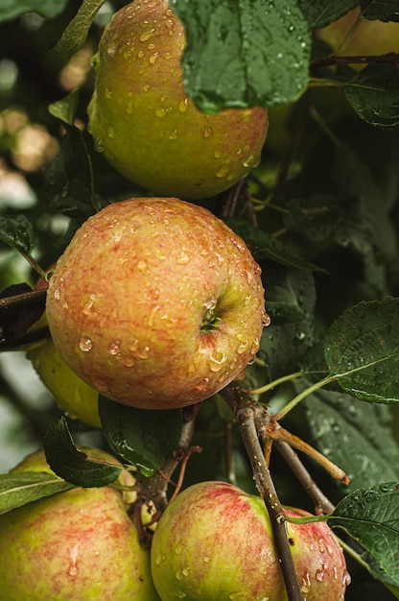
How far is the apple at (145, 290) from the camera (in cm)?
72.6
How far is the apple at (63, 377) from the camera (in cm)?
80.8
